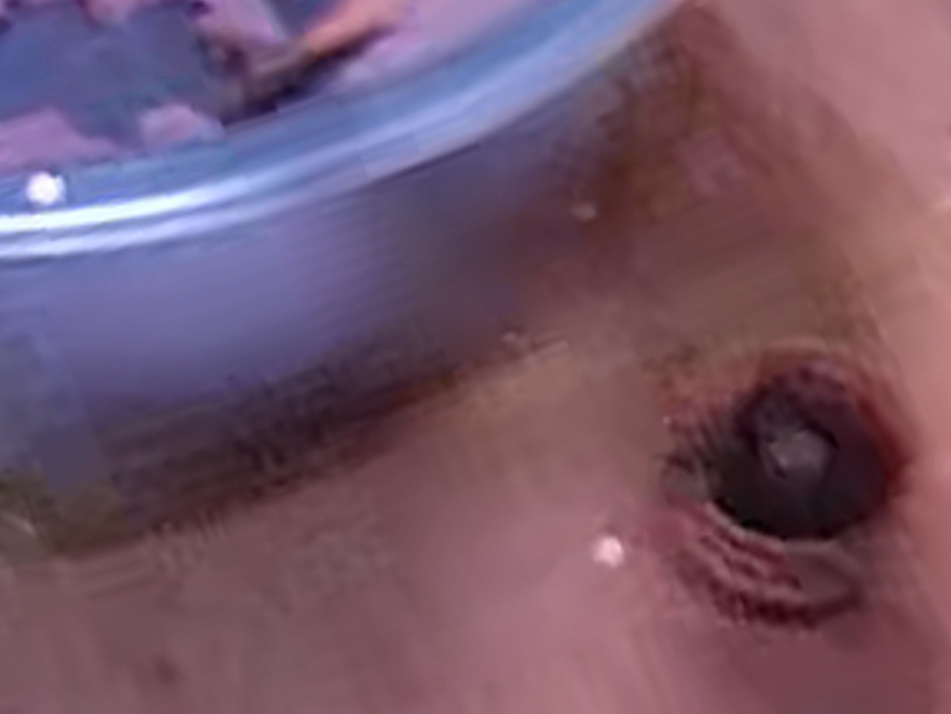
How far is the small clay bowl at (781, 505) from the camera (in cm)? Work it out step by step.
Opposite edges: (784, 352), (786, 628)
Physical size ≈ 7.0 cm
Apparent size = √((786 − 784)² + (628 − 352)²) = 276 px
Focal length ≈ 2300 px
Distance from the camera = focal length × physical size ÷ apparent size = 2300 × 7.0 ÷ 276 = 58.3 cm
